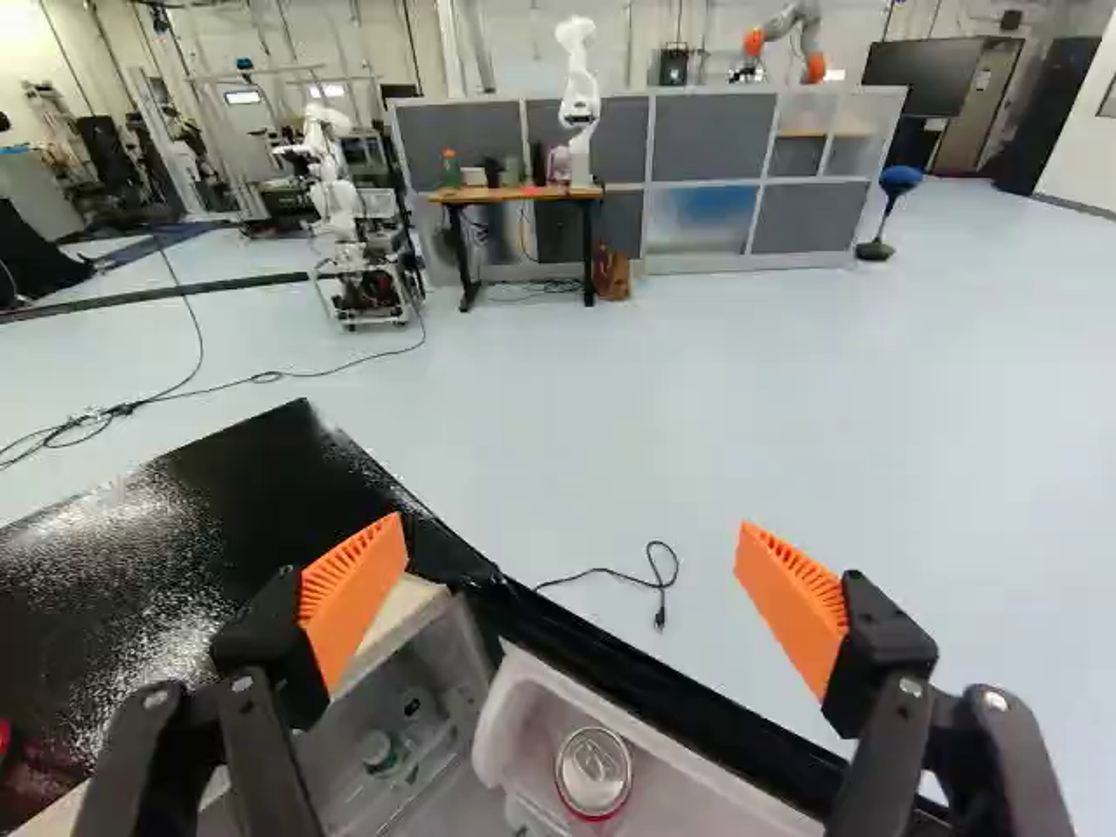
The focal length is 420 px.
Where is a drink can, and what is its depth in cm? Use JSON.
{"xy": [595, 771], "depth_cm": 29.6}
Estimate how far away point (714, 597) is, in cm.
118.8
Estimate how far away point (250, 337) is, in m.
2.66
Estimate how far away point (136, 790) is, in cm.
7.8
